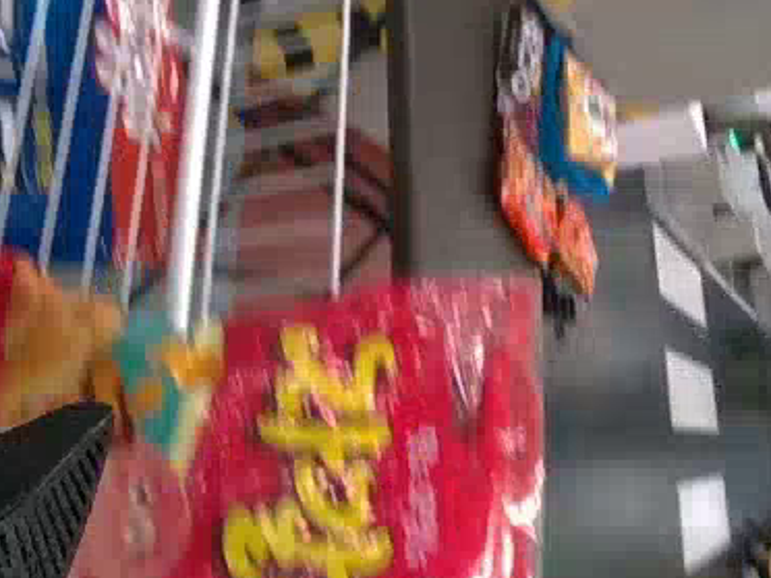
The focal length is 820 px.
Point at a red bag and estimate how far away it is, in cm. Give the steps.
Position in the image: (388, 494)
Endpoints: (187, 484), (541, 484)
Size in the image = 541 − 187 = 354 px
Physical size ≈ 12.8 cm
Depth = focal length × physical size ÷ size in the image = 820 × 12.8 ÷ 354 = 29.6 cm
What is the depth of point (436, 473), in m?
0.283
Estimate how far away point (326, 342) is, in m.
0.299
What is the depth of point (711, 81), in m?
2.028
